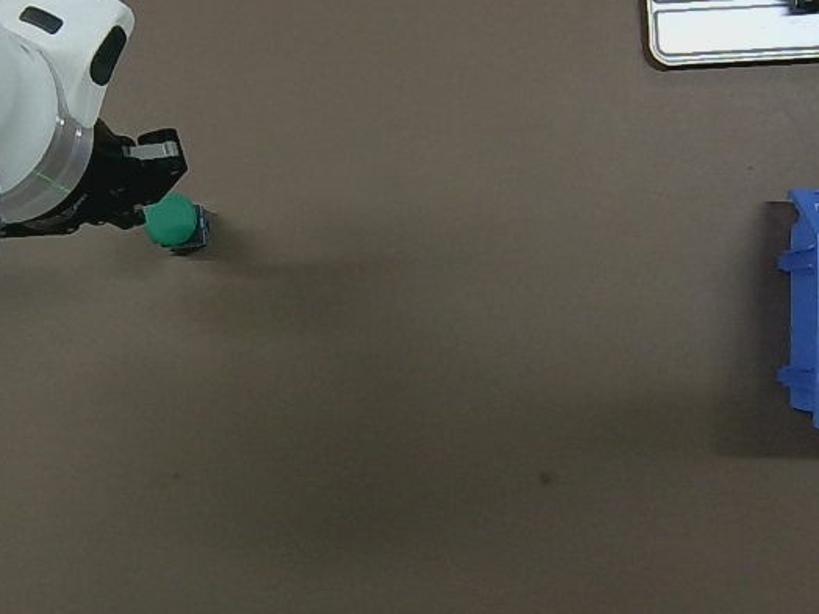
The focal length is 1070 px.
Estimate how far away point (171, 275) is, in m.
0.85
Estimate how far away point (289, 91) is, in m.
0.86
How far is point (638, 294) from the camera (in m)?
0.85
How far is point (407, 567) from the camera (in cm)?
83.1
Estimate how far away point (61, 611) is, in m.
0.82
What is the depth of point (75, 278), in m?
0.84
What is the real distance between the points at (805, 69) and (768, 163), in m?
0.08
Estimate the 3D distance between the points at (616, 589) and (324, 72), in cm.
46.8
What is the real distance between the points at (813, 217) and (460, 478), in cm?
33.4
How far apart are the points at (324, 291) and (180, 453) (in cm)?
17.0
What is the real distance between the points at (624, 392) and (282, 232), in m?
0.30
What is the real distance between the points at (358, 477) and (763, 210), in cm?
38.5
